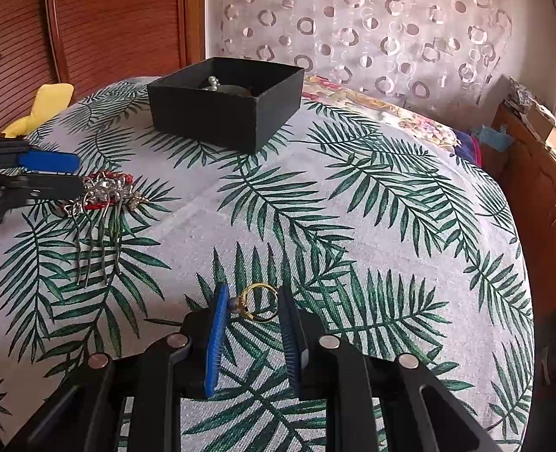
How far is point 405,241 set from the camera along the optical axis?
18.3 centimetres

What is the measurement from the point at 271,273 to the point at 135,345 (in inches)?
3.55

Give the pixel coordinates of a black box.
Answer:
(229,104)

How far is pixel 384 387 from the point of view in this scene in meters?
0.067

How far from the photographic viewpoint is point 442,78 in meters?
1.441

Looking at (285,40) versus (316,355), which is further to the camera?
(285,40)

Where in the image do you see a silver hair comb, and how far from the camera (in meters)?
(101,229), 0.163 meters

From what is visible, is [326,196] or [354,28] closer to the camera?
[326,196]

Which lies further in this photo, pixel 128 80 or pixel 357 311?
pixel 128 80

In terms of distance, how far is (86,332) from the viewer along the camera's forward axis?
0.113 meters

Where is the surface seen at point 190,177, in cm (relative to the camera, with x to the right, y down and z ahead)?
(-7.3, -4.1, 20.8)

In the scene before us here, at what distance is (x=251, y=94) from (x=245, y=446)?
1.070ft

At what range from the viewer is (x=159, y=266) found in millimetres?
150

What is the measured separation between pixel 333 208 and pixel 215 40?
2408 mm

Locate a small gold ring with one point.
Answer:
[259,304]

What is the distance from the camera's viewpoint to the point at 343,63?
1705 millimetres

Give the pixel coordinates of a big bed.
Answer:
(382, 212)

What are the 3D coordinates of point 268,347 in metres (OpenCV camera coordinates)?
(-0.004, 0.063, 0.126)

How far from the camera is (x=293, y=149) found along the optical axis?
0.248 m

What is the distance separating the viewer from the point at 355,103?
112.6 cm

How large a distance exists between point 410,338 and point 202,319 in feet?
0.397
